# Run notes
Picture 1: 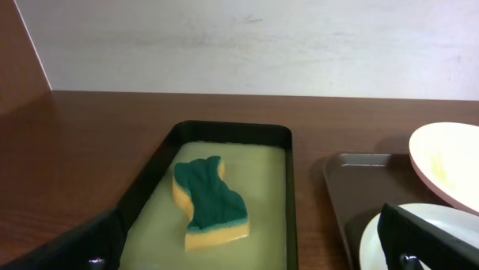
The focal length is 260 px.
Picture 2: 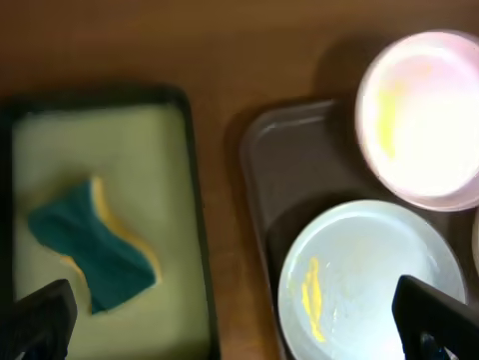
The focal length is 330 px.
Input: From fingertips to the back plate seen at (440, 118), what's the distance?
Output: Approximately 37.2 cm.
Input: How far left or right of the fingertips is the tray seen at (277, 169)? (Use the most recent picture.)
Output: 4.3 cm to the right.
